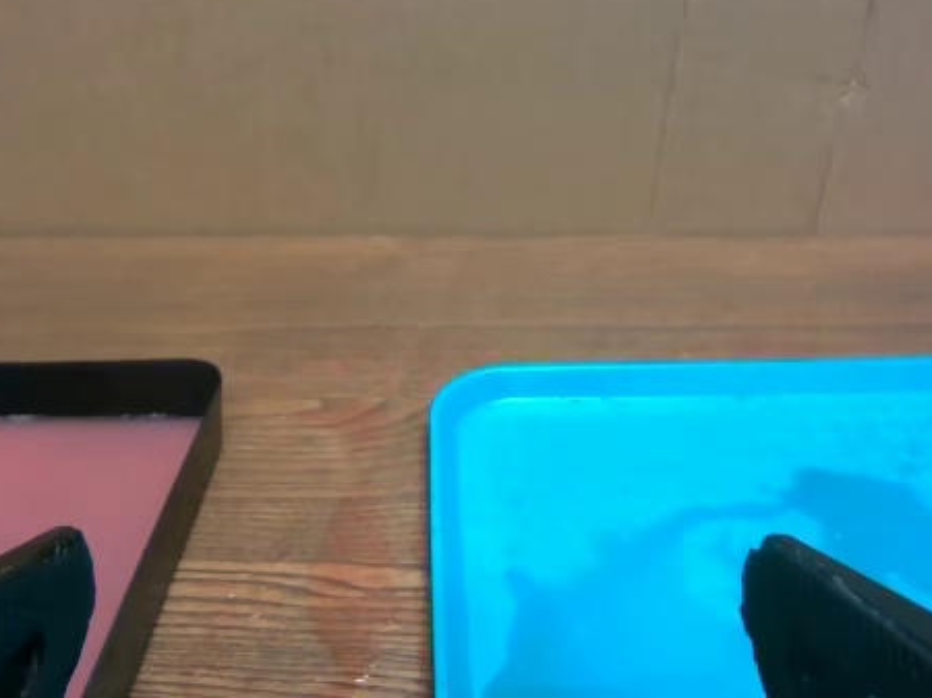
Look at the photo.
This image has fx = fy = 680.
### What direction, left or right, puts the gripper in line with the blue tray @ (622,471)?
right

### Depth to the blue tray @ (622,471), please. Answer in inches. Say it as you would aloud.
thirteen inches

